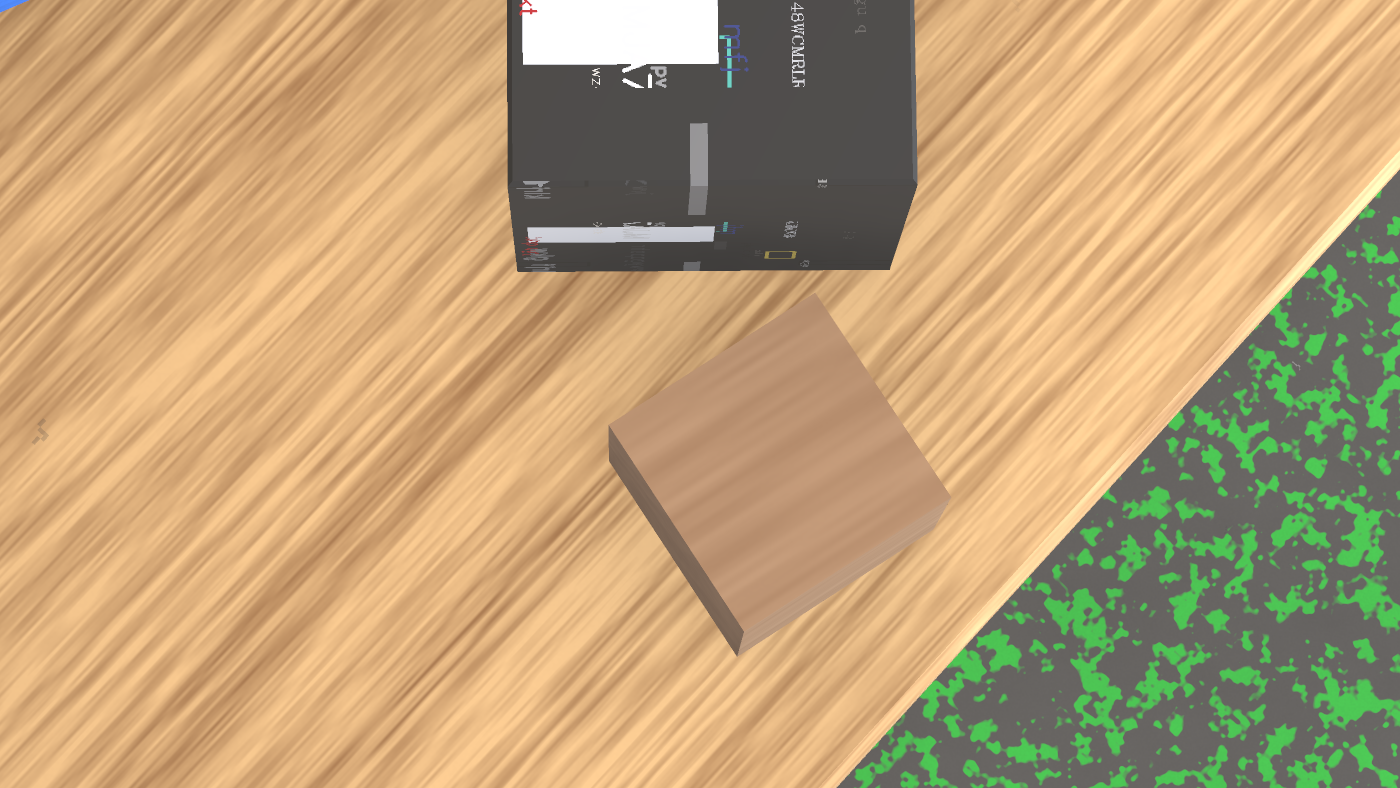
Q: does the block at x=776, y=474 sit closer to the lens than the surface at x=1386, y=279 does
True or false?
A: true
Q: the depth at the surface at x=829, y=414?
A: Roughly 725 mm.
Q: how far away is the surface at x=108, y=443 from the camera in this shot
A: About 763 mm.
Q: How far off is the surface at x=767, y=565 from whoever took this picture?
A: It's about 720 mm away.
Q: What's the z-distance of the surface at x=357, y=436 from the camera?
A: 764 mm or so.
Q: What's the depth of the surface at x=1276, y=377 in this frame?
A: Maybe 1410 mm.
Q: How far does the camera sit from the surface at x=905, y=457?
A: Looks like 724 mm.
